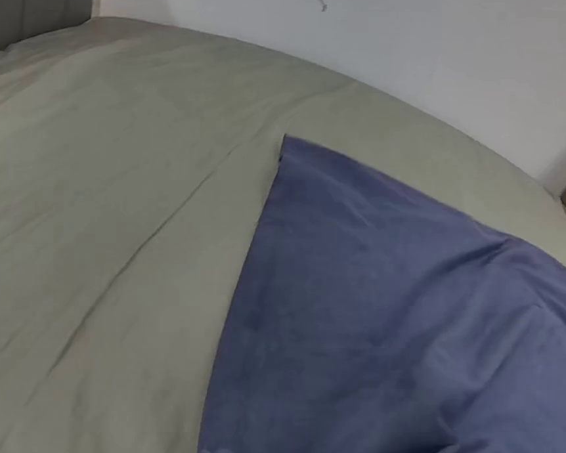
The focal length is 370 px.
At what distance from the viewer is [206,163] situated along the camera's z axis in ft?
1.134

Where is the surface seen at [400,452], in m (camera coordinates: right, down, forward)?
(0.068, 0.116, 0.169)

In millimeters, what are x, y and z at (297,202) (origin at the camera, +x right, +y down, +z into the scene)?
(13, -21, 332)

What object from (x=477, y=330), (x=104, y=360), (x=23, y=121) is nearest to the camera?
(x=104, y=360)

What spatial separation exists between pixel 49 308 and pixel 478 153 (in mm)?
962

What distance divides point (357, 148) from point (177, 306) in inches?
15.04

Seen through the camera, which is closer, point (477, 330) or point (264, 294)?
point (264, 294)

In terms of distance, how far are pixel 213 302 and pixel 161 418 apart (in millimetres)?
81

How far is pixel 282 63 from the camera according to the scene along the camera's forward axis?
0.819 metres

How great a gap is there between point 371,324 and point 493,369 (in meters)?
0.108

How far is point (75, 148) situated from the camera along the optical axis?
30.3cm

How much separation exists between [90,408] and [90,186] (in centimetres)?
18.4

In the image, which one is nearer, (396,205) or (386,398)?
(386,398)

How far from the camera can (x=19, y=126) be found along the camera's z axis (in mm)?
309

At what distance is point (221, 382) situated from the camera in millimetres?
178

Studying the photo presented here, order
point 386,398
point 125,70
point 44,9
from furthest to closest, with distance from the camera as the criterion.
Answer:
point 44,9
point 125,70
point 386,398

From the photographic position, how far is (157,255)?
0.234 metres

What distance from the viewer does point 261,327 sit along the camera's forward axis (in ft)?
0.710

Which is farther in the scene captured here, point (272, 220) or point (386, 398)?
point (272, 220)

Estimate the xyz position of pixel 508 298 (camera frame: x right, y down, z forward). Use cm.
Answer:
(22.1, 5.7, 31.9)

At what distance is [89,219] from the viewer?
23.8 centimetres

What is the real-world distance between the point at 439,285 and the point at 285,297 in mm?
144

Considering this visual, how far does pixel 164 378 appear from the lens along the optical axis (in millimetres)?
169
